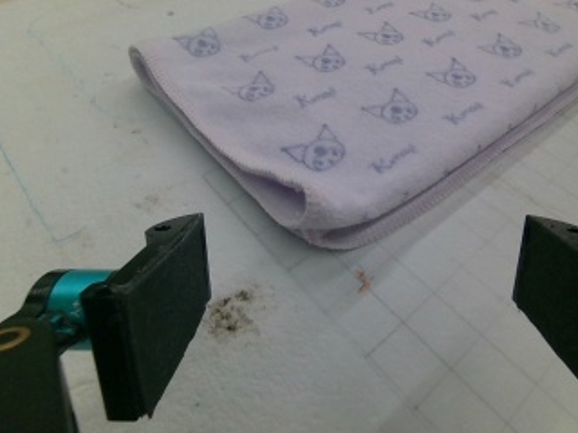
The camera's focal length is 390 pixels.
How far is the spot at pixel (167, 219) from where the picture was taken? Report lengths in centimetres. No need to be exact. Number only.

19

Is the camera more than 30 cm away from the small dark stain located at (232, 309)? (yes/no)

no

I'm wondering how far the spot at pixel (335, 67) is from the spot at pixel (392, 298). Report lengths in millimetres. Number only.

150

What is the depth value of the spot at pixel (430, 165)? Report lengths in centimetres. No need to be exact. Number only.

19

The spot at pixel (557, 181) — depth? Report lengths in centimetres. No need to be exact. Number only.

20

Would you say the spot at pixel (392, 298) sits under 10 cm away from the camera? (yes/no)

no

